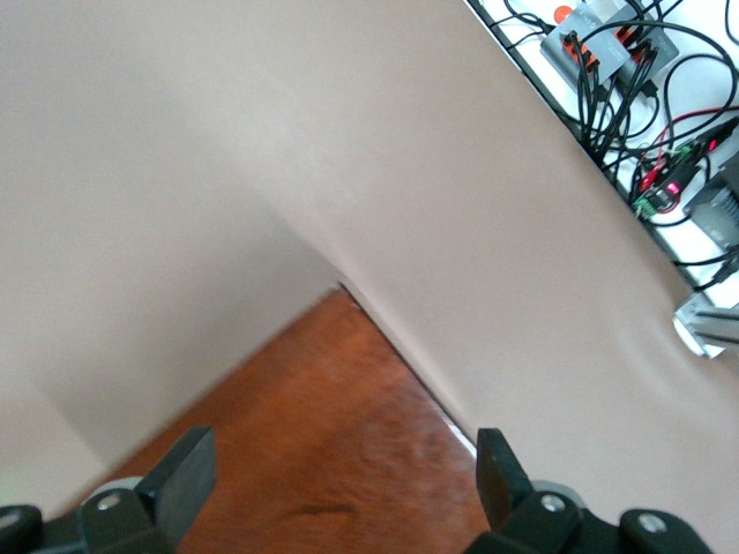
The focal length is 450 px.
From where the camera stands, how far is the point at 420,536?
383 millimetres

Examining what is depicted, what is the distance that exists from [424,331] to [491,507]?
46.4 cm

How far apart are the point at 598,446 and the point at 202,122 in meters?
0.682

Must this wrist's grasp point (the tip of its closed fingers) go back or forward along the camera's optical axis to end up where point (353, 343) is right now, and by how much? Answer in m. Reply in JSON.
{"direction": "forward", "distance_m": 0.216}

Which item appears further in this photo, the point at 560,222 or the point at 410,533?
the point at 560,222

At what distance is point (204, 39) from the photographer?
23.06 inches

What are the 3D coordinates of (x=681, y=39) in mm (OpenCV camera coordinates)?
(415, -326, 597)

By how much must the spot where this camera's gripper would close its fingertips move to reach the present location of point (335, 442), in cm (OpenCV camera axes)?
(-2.2, 7.5, 21.6)

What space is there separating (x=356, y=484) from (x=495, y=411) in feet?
0.912

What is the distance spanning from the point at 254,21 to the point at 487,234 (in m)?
0.418

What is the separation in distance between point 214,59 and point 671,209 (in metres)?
0.641

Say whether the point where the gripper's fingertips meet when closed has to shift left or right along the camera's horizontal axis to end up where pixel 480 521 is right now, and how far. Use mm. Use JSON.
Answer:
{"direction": "right", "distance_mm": 103}

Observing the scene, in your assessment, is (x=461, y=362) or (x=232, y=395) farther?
(x=461, y=362)

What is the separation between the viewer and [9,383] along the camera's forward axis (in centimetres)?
58.3

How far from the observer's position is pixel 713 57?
0.598 metres

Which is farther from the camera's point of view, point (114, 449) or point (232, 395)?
point (114, 449)

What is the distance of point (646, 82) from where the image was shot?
23.19 inches

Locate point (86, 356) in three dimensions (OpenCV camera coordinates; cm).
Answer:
(-37.8, 9.8, 58.5)

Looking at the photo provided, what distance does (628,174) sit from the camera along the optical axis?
23.50 inches

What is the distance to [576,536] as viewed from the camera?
9.6 centimetres

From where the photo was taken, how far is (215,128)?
0.587m

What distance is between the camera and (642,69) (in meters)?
0.578

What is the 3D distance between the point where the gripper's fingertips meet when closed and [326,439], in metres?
0.230

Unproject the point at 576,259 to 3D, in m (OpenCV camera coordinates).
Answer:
(0.272, -0.031, 0.596)

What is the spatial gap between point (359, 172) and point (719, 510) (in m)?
0.665
